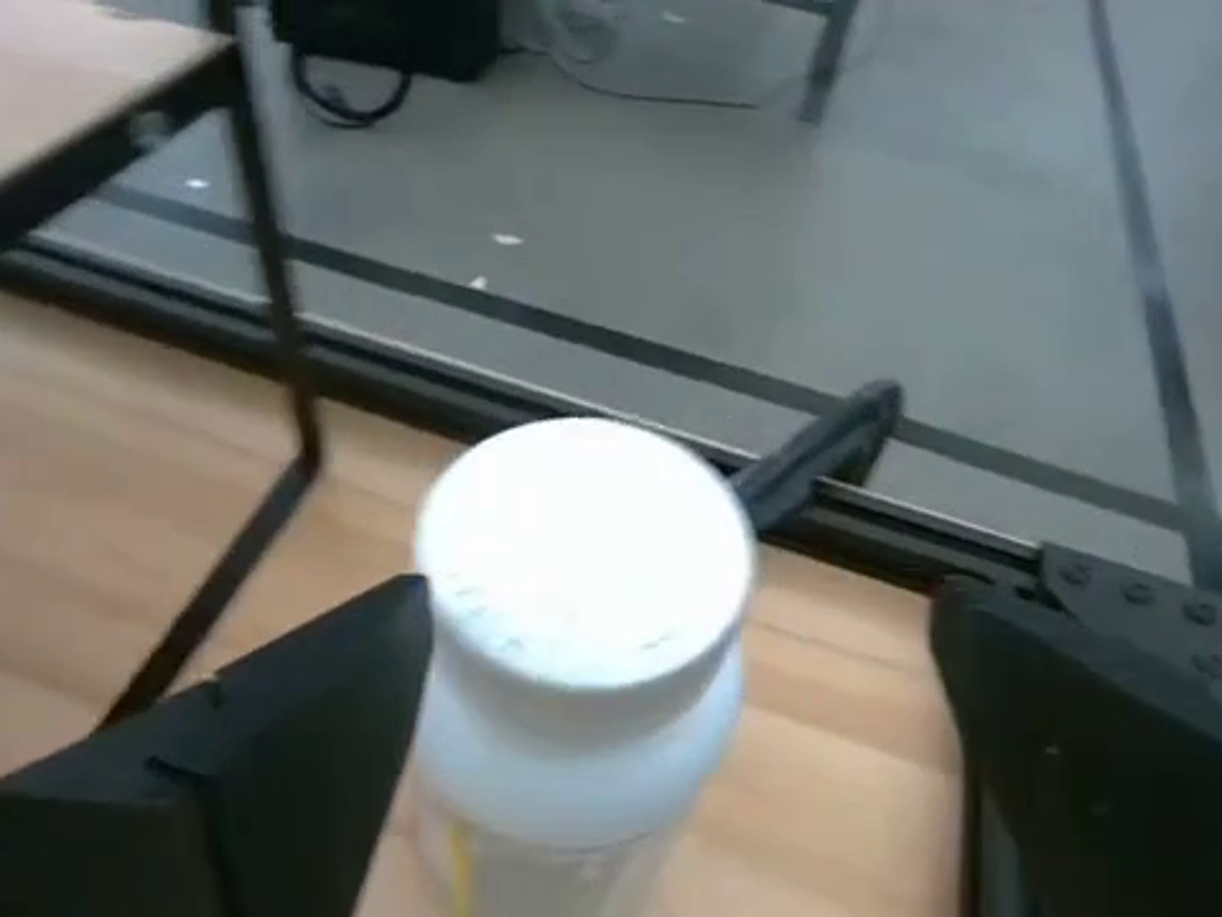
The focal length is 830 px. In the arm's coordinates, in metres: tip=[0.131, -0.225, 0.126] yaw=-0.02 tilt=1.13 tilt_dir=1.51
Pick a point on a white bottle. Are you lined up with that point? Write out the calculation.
White bottle: pixel (581, 533)
Where the gripper would land, going straight down: (680, 652)
Offset right in the image ≈ -0.014 m
Offset up in the image ≈ 0.018 m
Image right, in the arm's axes = (cos(yaw), sin(yaw)) = (cos(-0.02), sin(-0.02)) = (1.000, -0.020)
Image up, in the arm's axes = (-sin(yaw), cos(yaw)) = (0.020, 1.000)
Move = offset right × image right + offset up × image up = -0.014 × (1.000, -0.020) + 0.018 × (0.020, 1.000) = (-0.014, 0.018) m
New position = tip + move = (0.131, -0.225) + (-0.014, 0.018) = (0.117, -0.207) m
Distance to move = √((-0.014)² + 0.018²) = 0.023 m
Lined up (within 0.02 m)? 0.023 ≥ 0.02, so no
